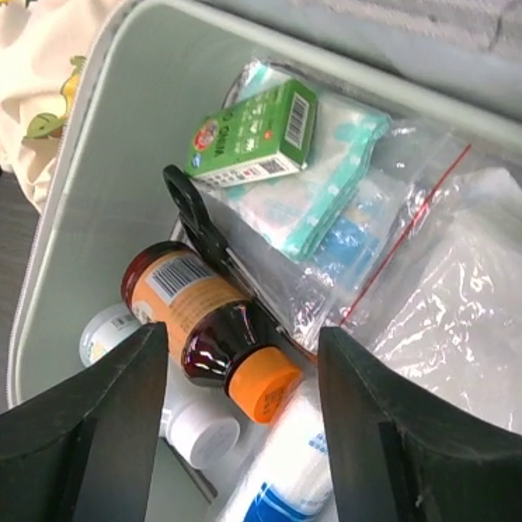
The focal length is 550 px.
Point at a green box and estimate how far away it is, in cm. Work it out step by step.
Position in the image: (258, 139)
Edges: (186, 173), (314, 116)
Size in the image = sqrt((314 - 186)^2 + (173 - 116)^2) = 140 px
Actual size: about 6.0 cm
Depth = focal length * actual size / size in the image = 550 * 6.0 / 140 = 23.6 cm
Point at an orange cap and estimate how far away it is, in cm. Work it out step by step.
Position in the image: (264, 376)
Edges: (240, 407), (288, 360)
Size in the image = sqrt((288 - 240)^2 + (407 - 360)^2) = 67 px
Actual size: about 2.7 cm
Depth = focal length * actual size / size in the image = 550 * 2.7 / 67 = 22.2 cm
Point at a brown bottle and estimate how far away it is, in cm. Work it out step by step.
Position in the image: (221, 334)
Edges: (181, 365), (242, 292)
Size in the image = sqrt((242 - 181)^2 + (365 - 292)^2) = 95 px
Actual size: about 4.1 cm
Depth = focal length * actual size / size in the image = 550 * 4.1 / 95 = 23.7 cm
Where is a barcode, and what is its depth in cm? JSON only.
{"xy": [299, 114], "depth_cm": 21.7}
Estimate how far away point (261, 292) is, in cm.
23.7
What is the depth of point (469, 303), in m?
0.170
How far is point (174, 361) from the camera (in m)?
0.260
